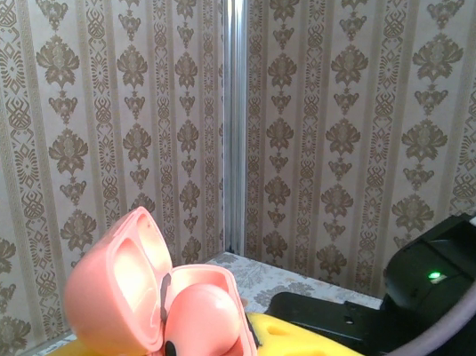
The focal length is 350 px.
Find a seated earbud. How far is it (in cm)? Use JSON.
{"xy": [202, 331], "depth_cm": 6.9}
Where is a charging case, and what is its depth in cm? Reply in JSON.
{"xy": [113, 309], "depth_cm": 5.6}
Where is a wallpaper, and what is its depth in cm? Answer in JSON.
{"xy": [65, 111], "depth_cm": 54.0}
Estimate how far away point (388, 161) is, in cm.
64.6
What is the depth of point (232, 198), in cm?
88.8
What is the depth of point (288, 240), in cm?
83.2
